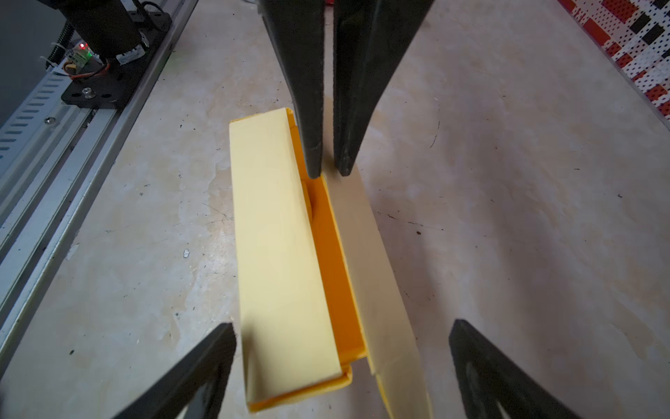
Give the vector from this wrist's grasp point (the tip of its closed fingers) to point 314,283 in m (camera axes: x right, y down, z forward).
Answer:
(-0.010, -0.017, 0.012)

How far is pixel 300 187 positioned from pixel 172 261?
0.168m

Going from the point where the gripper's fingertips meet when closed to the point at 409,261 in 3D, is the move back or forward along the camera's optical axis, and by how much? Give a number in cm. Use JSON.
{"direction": "forward", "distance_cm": 12.8}

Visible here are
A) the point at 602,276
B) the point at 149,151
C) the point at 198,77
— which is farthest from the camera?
the point at 198,77

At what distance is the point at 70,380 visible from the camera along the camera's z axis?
0.565 ft

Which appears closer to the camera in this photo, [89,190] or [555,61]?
[89,190]

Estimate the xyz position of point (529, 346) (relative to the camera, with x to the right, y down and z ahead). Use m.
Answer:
(0.157, 0.111, 0.194)

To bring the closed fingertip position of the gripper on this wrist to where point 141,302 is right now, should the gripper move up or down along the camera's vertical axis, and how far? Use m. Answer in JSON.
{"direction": "down", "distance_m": 0.028}

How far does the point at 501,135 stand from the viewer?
0.995 ft

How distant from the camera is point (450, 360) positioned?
0.187 meters

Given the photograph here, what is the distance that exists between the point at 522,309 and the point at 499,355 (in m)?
0.178

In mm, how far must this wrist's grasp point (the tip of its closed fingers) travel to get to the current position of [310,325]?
13

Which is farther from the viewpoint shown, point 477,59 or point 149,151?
point 477,59

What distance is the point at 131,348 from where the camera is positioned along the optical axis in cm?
18.3

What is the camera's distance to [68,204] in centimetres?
23.5

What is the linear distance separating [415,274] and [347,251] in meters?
0.145

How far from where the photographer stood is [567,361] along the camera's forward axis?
191 mm

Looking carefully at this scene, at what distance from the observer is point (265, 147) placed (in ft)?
0.462

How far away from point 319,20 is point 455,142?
0.908 ft

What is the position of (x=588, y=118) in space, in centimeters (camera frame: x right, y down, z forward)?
(34.4, -11.0, 32.4)

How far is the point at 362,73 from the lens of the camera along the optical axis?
3.01 inches

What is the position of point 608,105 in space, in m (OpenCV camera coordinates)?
(0.390, -0.134, 0.340)

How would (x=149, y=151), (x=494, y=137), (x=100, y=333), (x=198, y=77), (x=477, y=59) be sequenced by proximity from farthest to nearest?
(x=477, y=59), (x=198, y=77), (x=494, y=137), (x=149, y=151), (x=100, y=333)

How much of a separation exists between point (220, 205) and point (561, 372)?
1.080 ft

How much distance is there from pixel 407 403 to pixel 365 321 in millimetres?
29

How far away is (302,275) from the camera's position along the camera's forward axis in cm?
10.8

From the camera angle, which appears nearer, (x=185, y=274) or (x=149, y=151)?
(x=185, y=274)
